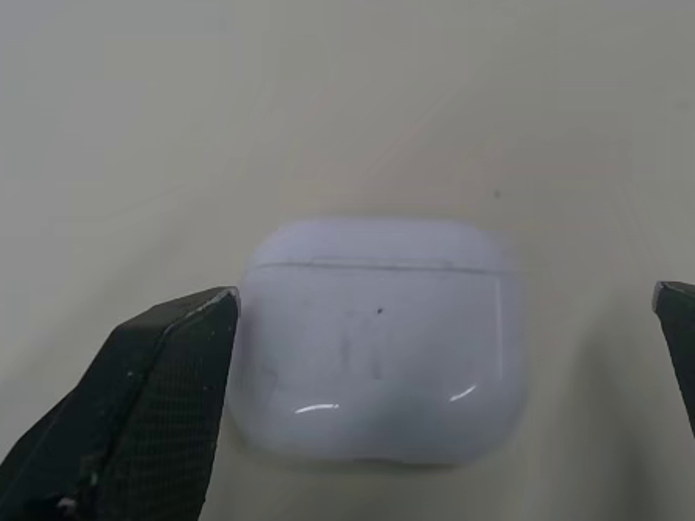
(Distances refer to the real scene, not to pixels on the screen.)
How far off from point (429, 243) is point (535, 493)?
0.044m

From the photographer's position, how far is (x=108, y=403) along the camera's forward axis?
0.066 m

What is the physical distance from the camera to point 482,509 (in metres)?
0.096

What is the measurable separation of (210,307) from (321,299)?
0.062 ft

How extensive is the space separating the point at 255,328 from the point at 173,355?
25mm

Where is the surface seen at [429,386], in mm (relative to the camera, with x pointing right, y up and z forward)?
(13, -20, 95)

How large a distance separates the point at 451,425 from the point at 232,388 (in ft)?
0.115

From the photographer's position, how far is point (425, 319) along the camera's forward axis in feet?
0.321

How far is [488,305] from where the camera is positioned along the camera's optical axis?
10.0 centimetres

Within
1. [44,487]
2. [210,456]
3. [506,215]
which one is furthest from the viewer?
[506,215]

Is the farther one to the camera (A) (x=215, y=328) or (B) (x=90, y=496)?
(A) (x=215, y=328)

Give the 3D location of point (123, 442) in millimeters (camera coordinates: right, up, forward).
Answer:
(-22, -18, 64)

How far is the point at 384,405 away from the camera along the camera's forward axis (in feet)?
0.310

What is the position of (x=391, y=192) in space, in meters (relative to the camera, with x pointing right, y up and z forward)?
(0.009, 0.013, 0.119)

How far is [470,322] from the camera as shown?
0.099 meters

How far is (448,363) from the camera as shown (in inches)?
3.79

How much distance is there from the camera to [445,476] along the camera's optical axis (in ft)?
0.318

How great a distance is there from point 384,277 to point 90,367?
46mm

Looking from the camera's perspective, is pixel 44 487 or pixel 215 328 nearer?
pixel 44 487

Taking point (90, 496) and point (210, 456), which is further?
point (210, 456)

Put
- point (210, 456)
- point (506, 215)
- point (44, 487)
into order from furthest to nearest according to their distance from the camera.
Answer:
point (506, 215)
point (210, 456)
point (44, 487)

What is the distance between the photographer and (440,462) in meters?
0.096

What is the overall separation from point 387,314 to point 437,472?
26 mm
